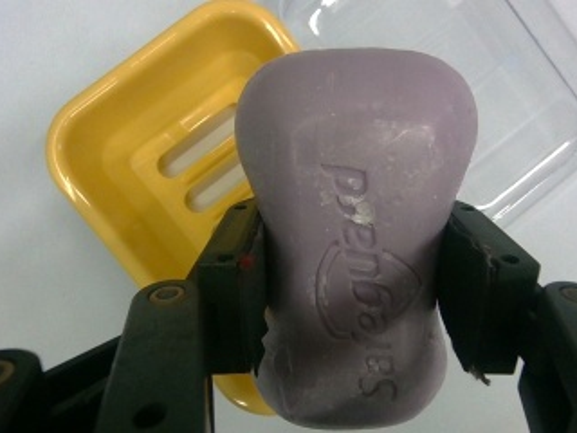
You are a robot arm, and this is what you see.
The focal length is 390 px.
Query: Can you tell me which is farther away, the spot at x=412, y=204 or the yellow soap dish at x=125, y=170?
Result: The yellow soap dish at x=125, y=170.
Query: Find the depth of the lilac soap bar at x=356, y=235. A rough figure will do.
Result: ~7 cm.
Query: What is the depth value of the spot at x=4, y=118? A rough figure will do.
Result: ~17 cm.
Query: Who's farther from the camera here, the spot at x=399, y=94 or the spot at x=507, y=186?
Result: The spot at x=507, y=186.
